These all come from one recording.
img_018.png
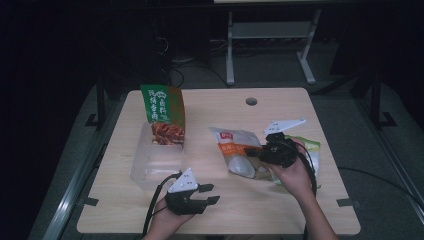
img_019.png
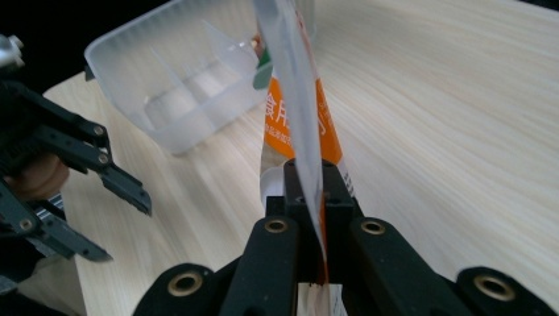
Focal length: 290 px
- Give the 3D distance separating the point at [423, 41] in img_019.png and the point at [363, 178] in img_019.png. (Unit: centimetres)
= 21.9
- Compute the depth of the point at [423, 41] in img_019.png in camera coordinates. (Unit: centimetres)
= 35.9
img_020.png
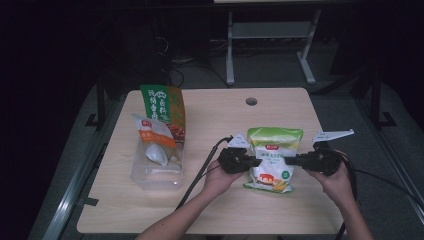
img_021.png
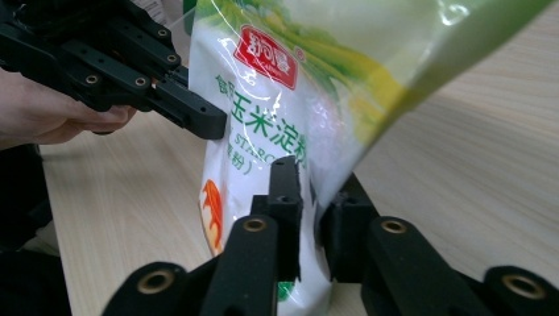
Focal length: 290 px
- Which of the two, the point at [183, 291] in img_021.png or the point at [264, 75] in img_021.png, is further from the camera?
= point at [264, 75] in img_021.png
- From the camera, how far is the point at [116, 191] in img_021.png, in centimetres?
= 28.6
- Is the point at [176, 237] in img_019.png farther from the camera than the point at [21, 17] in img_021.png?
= Yes
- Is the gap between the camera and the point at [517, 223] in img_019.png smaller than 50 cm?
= Yes
